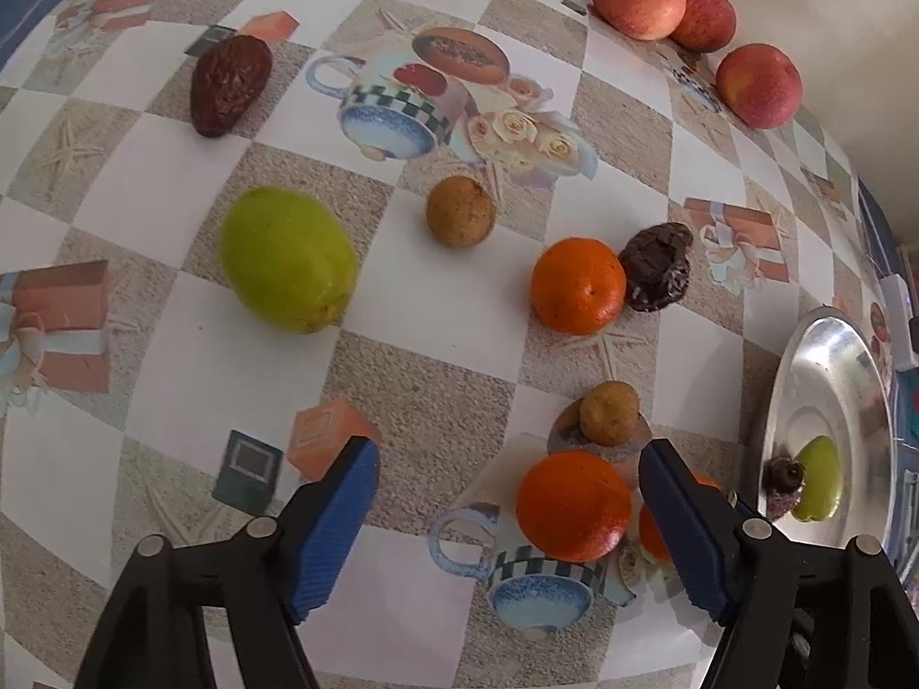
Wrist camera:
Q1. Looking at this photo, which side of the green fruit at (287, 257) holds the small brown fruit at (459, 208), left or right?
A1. right

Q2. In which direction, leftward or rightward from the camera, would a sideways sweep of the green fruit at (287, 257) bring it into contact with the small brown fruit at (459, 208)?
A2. rightward

